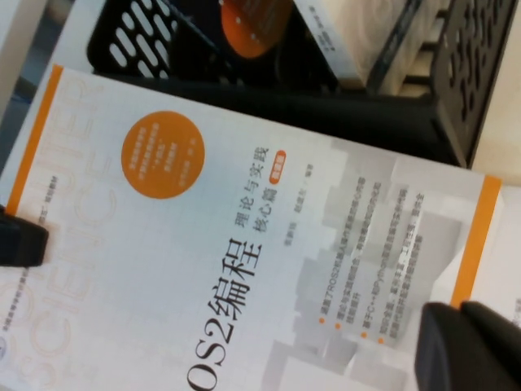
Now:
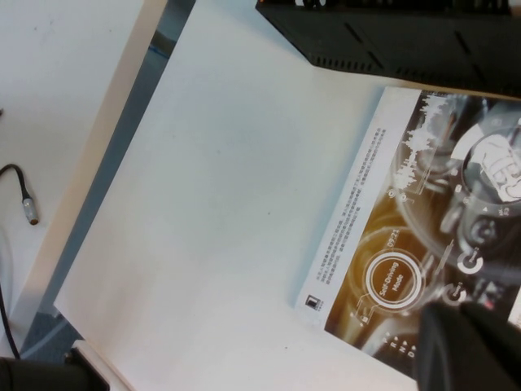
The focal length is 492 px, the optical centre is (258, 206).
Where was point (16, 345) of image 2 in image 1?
out of view
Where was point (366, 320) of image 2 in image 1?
out of view
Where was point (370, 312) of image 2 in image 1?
out of view
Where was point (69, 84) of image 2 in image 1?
out of view
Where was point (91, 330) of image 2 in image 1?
out of view
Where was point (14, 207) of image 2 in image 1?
out of view
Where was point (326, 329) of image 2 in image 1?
out of view
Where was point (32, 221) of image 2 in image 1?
out of view
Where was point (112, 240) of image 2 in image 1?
out of view
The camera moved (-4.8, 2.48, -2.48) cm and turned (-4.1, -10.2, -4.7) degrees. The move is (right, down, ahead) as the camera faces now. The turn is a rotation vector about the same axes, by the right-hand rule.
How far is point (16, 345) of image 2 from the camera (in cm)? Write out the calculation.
Match in image 1: out of view, so can't triangulate
Depth by eye ≈ 63.8 cm
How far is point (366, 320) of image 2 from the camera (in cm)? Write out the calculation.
Match in image 1: out of view, so can't triangulate
Depth by eye ≈ 34.2 cm
